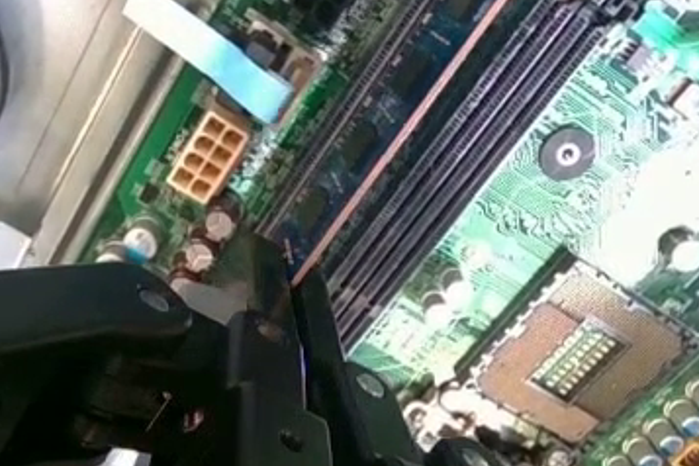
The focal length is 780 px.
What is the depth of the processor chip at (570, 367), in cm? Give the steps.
Physical size ≈ 3.8 cm
Edge pixels: (528, 417), (629, 300)
Apparent size = √((629 − 528)² + (417 − 300)²) = 155 px
Distance = focal length × physical size / apparent size = 780 × 3.8 / 155 = 19.1 cm
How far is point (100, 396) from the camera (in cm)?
10.8
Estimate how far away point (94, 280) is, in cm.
10.9
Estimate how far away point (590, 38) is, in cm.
15.1
